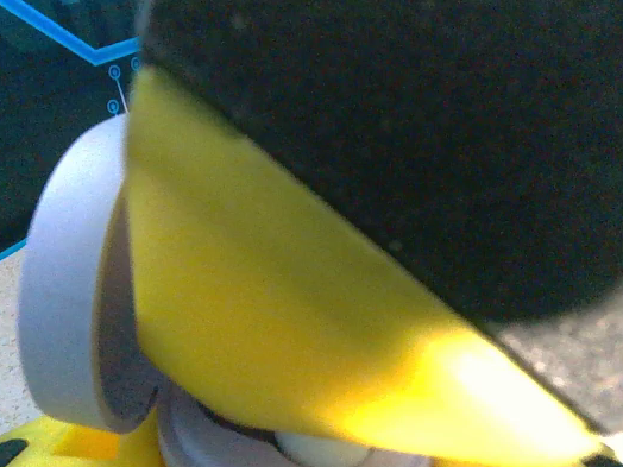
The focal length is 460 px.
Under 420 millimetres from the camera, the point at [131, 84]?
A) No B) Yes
A)
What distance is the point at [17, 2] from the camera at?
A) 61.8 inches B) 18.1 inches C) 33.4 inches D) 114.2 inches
B)
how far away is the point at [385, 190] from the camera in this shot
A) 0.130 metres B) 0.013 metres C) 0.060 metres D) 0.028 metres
D)
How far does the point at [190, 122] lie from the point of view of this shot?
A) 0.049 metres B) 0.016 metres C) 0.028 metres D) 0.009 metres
C)
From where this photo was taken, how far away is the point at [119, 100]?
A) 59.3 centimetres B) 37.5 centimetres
A)
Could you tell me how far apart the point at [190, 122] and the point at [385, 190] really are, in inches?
0.5 inches
